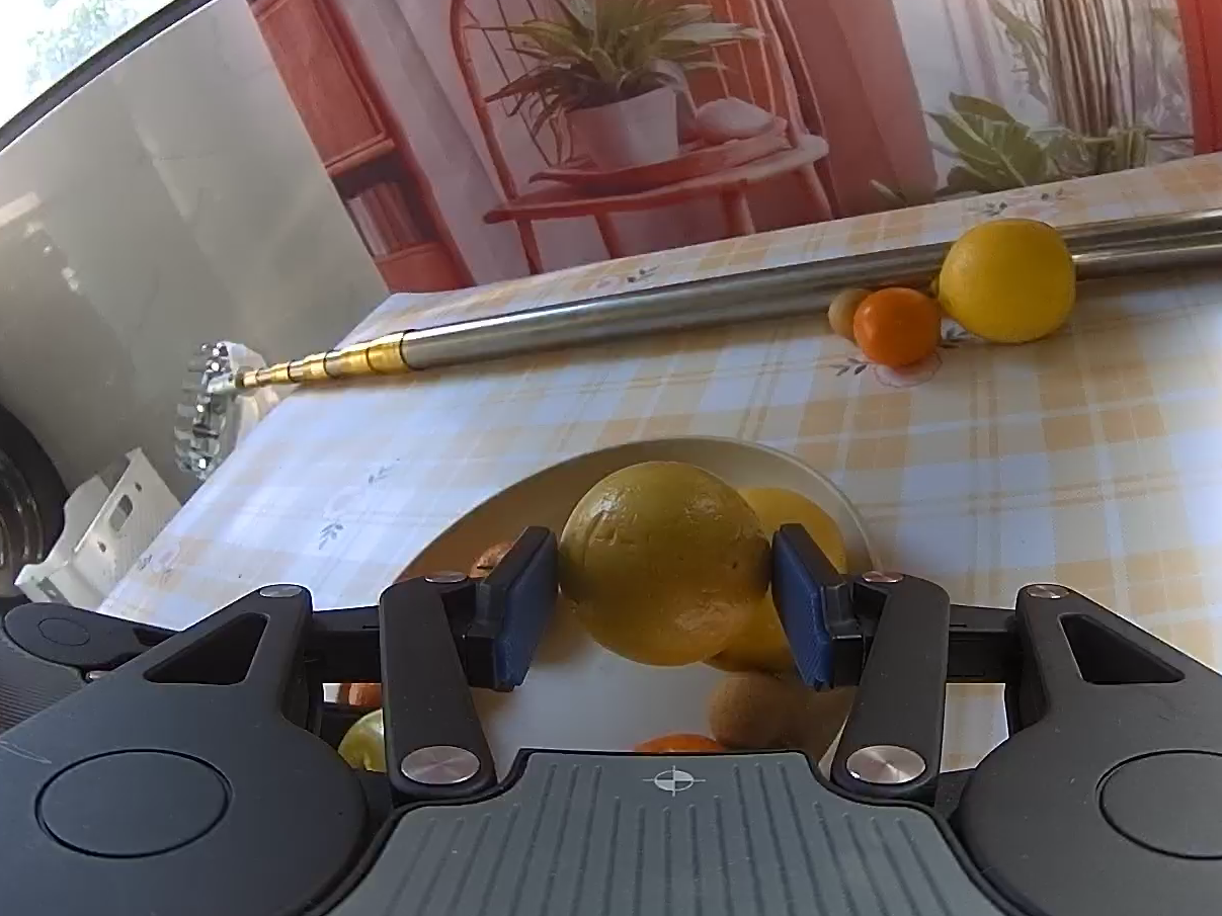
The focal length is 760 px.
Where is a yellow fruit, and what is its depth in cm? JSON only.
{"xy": [663, 559], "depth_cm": 13.1}
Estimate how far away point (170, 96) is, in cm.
109.0
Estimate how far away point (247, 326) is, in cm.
130.0
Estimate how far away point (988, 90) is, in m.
0.666
